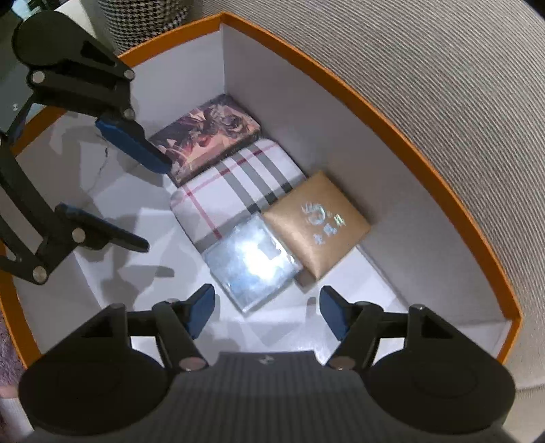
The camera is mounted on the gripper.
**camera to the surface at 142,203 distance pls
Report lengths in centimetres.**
~19.5cm

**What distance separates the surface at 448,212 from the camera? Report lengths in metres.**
~0.090m

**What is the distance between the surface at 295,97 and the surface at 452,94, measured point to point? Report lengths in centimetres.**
~9.3cm

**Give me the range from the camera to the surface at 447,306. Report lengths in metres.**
~0.119m

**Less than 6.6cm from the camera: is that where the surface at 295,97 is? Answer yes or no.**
no

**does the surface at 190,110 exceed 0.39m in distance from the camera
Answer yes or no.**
no

